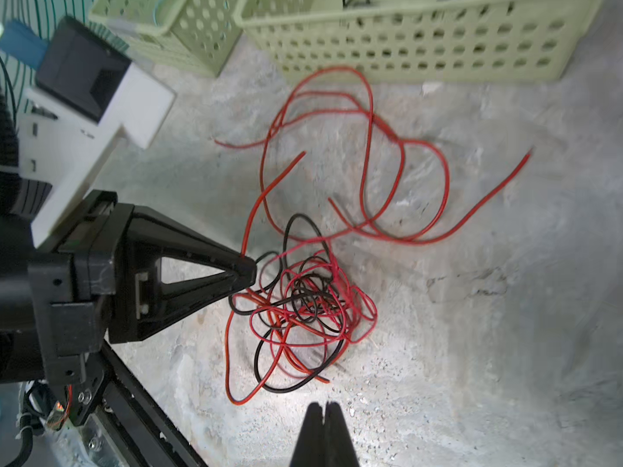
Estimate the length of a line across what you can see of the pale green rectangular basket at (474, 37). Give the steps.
True size ≈ 27.5 cm
Edges: (252, 38), (579, 38)
Size in the image = 579 - 252 = 327 px
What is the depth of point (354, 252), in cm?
27.4
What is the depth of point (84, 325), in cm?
13.2
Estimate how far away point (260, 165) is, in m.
0.342
